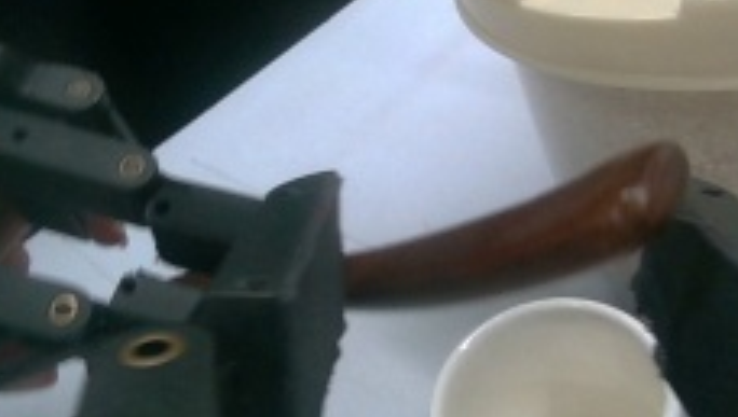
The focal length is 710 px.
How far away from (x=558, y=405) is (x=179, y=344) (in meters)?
0.171

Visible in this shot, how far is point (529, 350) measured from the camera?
20.3cm

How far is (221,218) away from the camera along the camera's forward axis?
14.9 cm

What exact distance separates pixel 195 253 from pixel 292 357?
8.0cm

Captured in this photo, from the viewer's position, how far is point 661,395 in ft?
0.591

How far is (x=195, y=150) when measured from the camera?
50.0 cm

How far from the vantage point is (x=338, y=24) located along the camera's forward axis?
57.2 centimetres

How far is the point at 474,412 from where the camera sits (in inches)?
7.86

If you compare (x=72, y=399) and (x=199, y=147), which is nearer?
(x=72, y=399)

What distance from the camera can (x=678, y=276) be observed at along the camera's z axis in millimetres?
89

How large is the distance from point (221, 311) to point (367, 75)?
0.428m

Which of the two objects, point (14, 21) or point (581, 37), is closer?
point (581, 37)

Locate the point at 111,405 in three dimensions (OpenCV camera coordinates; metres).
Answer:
(-0.023, 0.018, 0.066)

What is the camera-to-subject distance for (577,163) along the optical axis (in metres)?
0.216

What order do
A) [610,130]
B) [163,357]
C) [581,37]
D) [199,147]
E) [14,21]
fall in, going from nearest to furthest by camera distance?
1. [163,357]
2. [581,37]
3. [610,130]
4. [199,147]
5. [14,21]

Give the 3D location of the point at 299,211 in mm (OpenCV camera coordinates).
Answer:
(-9, 0, 93)

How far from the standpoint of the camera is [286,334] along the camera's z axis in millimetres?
76

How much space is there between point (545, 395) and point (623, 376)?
0.092ft

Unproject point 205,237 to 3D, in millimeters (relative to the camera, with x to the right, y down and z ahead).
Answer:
(-33, 6, 147)

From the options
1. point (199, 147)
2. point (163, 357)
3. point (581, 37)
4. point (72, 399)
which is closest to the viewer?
point (163, 357)

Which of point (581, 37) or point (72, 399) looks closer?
point (581, 37)

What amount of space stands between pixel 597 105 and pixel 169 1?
3.693 feet
